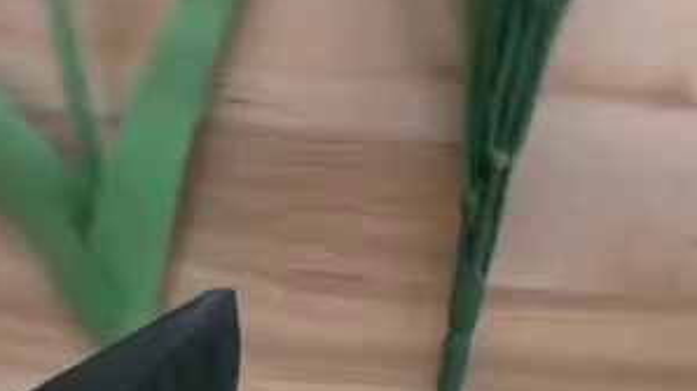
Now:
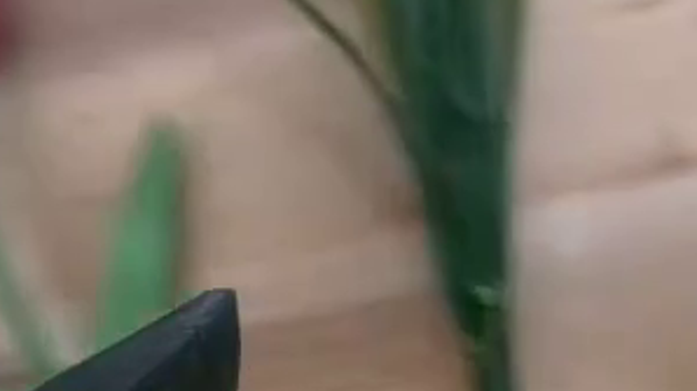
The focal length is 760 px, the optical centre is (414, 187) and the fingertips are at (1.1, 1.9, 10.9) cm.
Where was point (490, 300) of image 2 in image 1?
[502, 165]
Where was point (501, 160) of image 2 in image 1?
[546, 45]
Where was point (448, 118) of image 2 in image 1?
out of view
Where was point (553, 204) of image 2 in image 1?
[568, 97]
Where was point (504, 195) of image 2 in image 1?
[537, 77]
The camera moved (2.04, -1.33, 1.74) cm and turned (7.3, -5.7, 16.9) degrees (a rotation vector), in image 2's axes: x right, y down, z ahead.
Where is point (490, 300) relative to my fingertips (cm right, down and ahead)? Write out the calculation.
Same point in image 1: (502, 165)
Lens distortion: small
Without the rotation = (502, 165) rotated by (-7.3, 5.7, -16.9) degrees = (583, 225)
Parallax in x = 583 − 490 = 93 px
Pixels from centre = 583 − 414 = 169 px
Depth = (focal length × move right − pixels from centre × move ahead) / parallax = (760 × 2.04 − 169 × 1.74) / 93 = (1550.4 − 294.06) / 93 = 1256.34 / 93 = 13.5 cm
Right of the camera = (x − centre x) × depth / focal length = (490 − 414) × 13.5 / 760 = 1.4 cm
Down from the camera = (y − centre y) × depth / focal length = (300 − 187) × 13.5 / 760 = 2.0 cm
From the fingertips = (right, down, depth) − fingertips = (1.4, 2.0, 13.5) − (1.1, 1.9, 10.9) = (0.3, 0.1, 2.6) cm
Would the fingertips close on that exact spot? no
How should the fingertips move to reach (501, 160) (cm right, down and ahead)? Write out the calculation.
Same point in image 1: (546, 45)
Lens distortion: small
Without the rotation = (546, 45) rotated by (-7.3, 5.7, -16.9) degrees = (588, 97)
Parallax in x = 588 − 501 = 87 px
Pixels from centre = 588 − 414 = 174 px
Depth = (focal length × move right − pixels from centre × move ahead) / parallax = (760 × 2.04 − 174 × 1.74) / 87 = (1550.4 − 302.76) / 87 = 1247.64 / 87 = 14.3 cm
Right of the camera = (x − centre x) × depth / focal length = (501 − 414) × 14.3 / 760 = 1.6 cm
Down from the camera = (y − centre y) × depth / focal length = (160 − 187) × 14.3 / 760 = -0.5 cm
From the fingertips = (right, down, depth) − fingertips = (1.6, -0.5, 14.3) − (1.1, 1.9, 10.9) = (0.5, -2.4, 3.4) cm
Would the fingertips close on that exact spot? no
